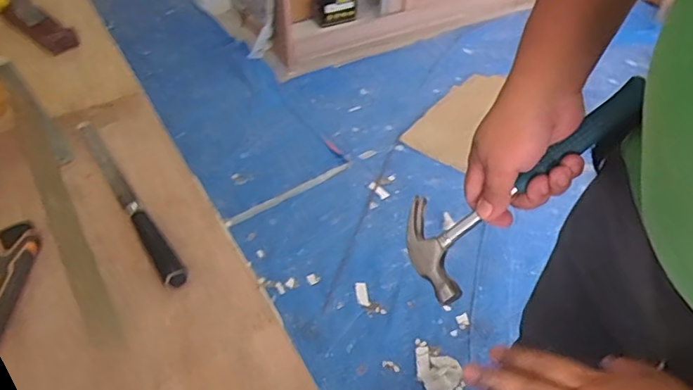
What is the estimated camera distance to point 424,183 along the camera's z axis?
1502 mm

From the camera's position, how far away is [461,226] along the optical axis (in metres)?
0.485

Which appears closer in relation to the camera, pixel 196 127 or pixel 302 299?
pixel 302 299

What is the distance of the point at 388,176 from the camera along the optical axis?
1532mm

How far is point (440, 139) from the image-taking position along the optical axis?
1637 millimetres

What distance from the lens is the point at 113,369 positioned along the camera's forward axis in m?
0.456

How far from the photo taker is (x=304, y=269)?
1.304 metres

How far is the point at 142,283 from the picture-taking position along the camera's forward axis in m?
0.525

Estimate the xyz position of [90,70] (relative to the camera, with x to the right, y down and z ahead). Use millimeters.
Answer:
(-400, -193, 818)

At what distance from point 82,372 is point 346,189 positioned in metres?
1.087

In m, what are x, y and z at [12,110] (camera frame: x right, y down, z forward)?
(-0.454, -0.115, 0.712)

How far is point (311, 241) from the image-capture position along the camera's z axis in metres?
1.363

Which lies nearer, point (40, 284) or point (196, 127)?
point (40, 284)

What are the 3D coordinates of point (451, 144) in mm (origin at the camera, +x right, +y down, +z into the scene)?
(324, -155, 1617)

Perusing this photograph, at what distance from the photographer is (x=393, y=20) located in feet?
6.512

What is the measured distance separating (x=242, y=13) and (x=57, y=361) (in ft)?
5.863

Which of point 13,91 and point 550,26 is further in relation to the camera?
point 13,91

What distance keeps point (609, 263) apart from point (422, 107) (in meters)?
1.341

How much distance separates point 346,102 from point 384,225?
1.784ft

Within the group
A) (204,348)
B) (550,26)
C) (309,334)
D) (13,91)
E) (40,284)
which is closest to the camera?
(550,26)

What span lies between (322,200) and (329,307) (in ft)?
1.135

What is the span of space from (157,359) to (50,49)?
0.616 m

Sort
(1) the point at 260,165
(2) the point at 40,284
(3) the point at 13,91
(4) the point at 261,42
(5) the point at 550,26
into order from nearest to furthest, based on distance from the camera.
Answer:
(5) the point at 550,26 → (2) the point at 40,284 → (3) the point at 13,91 → (1) the point at 260,165 → (4) the point at 261,42
